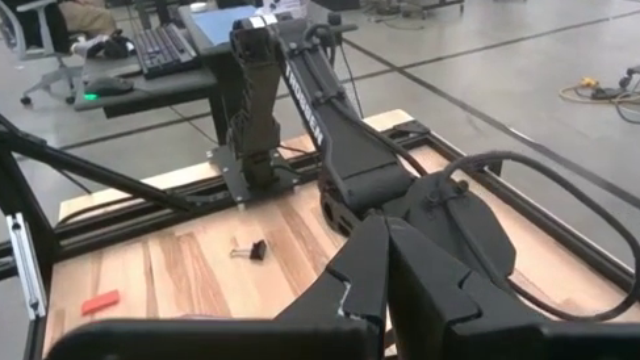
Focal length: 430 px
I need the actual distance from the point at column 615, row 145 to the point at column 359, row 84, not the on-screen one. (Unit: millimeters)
about 1869 mm
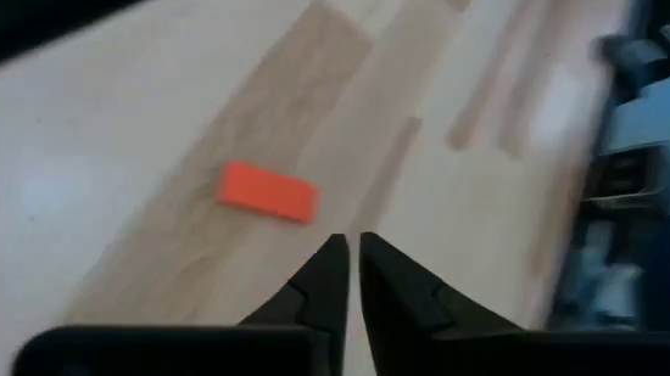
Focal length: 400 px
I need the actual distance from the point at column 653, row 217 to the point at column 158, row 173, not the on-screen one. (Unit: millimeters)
about 289 mm
